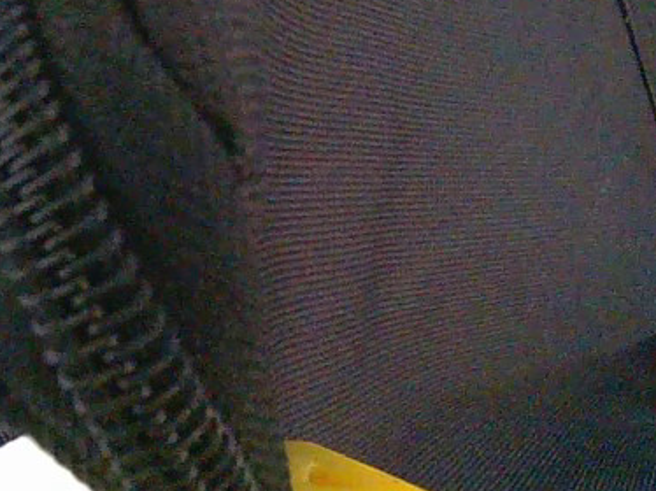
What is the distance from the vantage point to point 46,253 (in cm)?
5.8

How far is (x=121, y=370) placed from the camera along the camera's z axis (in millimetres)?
57

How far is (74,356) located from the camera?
57 millimetres

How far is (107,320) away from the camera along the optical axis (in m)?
0.058

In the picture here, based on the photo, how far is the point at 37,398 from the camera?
0.057 metres

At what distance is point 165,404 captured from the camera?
58 mm

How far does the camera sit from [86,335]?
0.057m

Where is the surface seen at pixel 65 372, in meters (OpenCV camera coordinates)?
(-0.022, 0.011, 0.057)

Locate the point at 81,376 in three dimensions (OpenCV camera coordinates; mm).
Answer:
(-21, 11, 57)

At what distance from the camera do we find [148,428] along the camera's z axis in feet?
0.188

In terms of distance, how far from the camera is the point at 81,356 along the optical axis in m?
0.057
